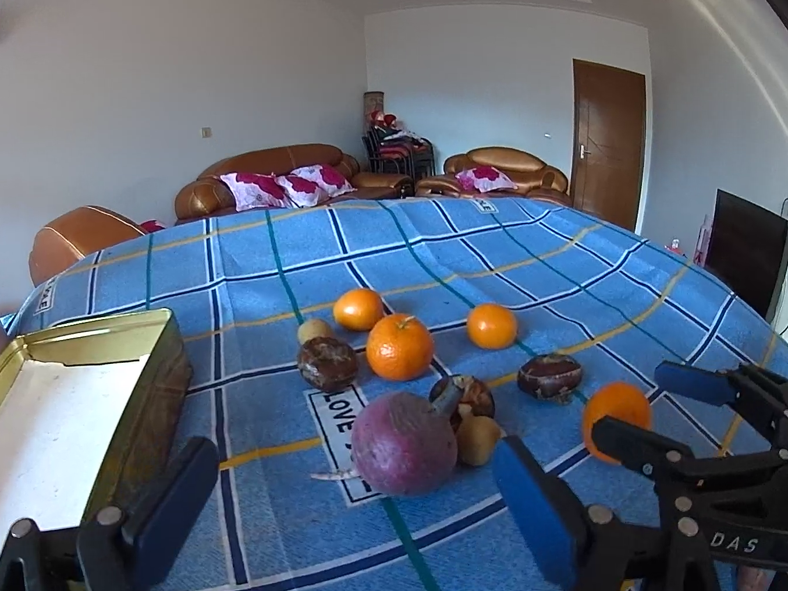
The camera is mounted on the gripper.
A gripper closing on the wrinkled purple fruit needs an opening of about 49 millimetres.
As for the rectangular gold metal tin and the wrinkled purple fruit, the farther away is the rectangular gold metal tin.
